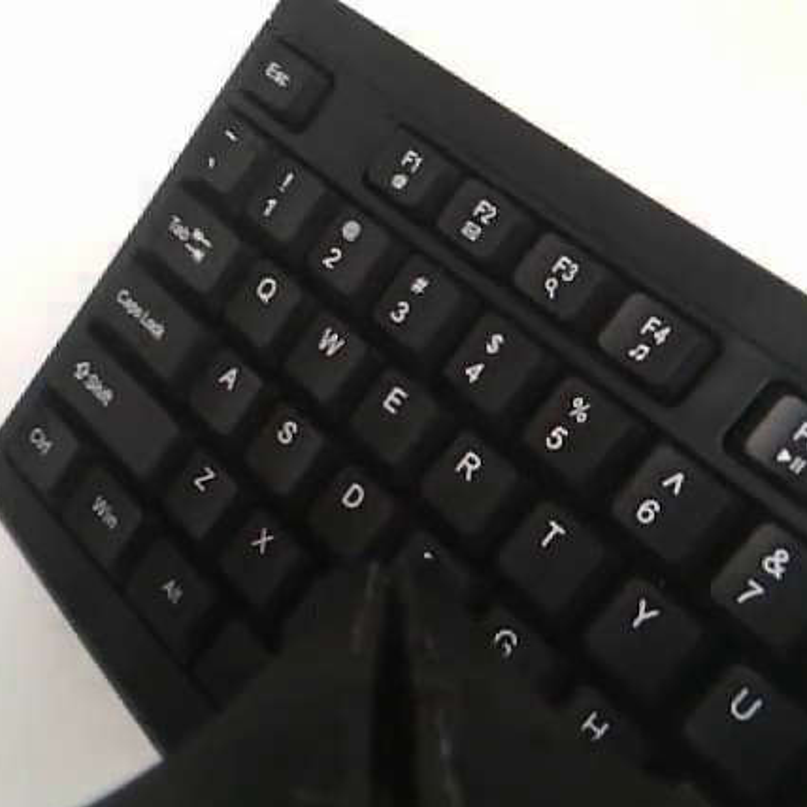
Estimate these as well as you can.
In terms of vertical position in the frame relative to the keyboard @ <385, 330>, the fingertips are further down.
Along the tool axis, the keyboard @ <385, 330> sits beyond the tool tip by 2.8 in.
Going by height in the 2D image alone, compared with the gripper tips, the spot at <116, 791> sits lower.
